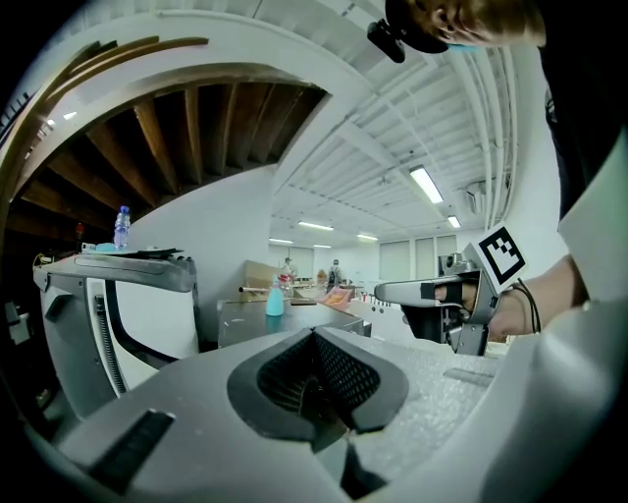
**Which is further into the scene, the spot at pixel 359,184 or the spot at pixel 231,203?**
Farther: the spot at pixel 359,184

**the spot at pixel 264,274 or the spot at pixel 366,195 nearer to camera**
Pretty sure it's the spot at pixel 264,274.

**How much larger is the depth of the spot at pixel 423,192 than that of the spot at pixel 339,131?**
That's about 1.02 m.

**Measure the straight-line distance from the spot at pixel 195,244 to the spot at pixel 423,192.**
About 3.60 m apart.

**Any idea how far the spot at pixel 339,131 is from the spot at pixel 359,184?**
Close to 1.52 m.

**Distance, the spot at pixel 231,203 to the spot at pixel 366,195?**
2.63 m

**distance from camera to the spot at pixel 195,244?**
About 1.41 m from the camera.

